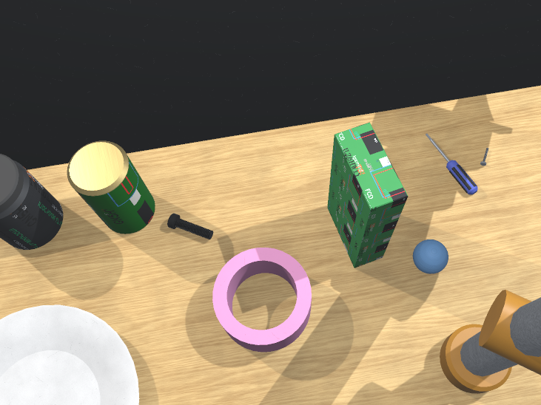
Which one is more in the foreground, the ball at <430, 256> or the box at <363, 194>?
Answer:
the box
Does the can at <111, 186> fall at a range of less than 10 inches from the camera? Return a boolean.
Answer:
false
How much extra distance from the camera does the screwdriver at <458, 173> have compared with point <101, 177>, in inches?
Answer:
3.8 inches
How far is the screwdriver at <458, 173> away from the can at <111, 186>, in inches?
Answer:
16.2 inches
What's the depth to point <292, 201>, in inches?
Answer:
27.0 inches
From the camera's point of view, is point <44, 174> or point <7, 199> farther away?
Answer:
point <44, 174>
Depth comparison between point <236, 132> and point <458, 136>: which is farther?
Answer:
point <236, 132>
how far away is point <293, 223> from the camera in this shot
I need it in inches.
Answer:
26.5 inches
